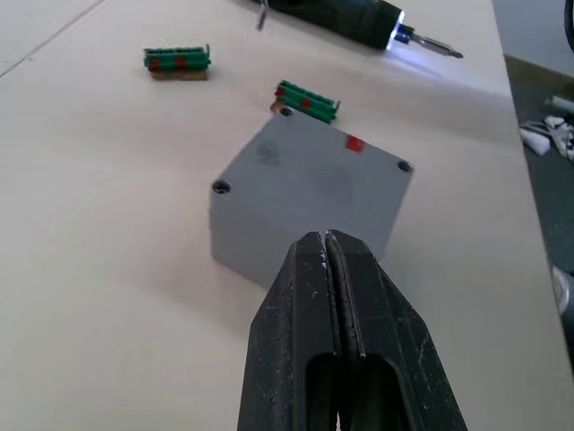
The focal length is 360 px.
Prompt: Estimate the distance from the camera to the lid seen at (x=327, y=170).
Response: 15.6 centimeters

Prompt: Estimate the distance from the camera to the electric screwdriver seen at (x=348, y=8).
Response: 30.1 centimeters

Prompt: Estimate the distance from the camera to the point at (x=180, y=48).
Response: 25.0 centimeters

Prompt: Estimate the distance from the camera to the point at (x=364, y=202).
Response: 14.8 centimeters

